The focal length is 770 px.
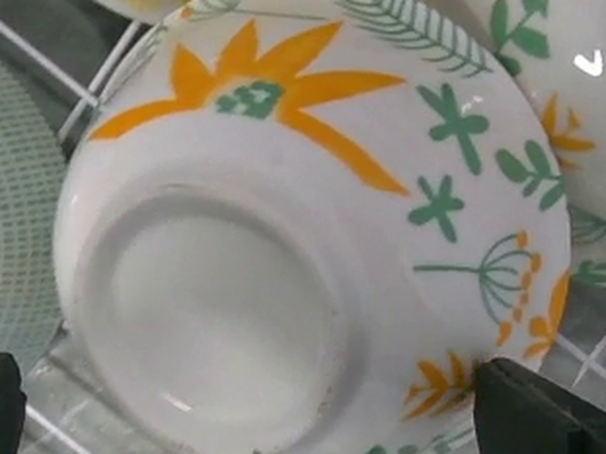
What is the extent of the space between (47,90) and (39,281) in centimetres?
8.7

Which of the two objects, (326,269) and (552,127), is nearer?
(326,269)

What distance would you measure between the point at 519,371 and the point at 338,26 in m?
0.072

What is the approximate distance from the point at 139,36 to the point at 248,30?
104mm

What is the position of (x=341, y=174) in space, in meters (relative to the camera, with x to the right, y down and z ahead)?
(0.007, -0.009, 0.132)

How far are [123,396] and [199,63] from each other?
0.220 ft

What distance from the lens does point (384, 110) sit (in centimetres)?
13.8

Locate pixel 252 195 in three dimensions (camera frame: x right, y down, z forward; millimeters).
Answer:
(-9, -5, 130)

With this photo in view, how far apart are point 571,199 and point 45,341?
133 mm

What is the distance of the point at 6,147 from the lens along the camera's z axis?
0.586 feet

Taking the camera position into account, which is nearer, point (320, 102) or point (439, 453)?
point (320, 102)

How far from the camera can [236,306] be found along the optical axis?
0.138m

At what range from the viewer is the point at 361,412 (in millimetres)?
139

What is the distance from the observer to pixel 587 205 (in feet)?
0.543

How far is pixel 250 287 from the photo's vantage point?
135 millimetres

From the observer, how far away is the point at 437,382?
142 mm

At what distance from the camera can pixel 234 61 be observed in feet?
0.470

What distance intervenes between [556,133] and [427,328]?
2.04 inches

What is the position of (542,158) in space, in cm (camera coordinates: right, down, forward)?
(4.8, -1.3, 15.6)

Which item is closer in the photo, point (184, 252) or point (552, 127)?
point (184, 252)

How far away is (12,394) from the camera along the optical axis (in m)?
0.141
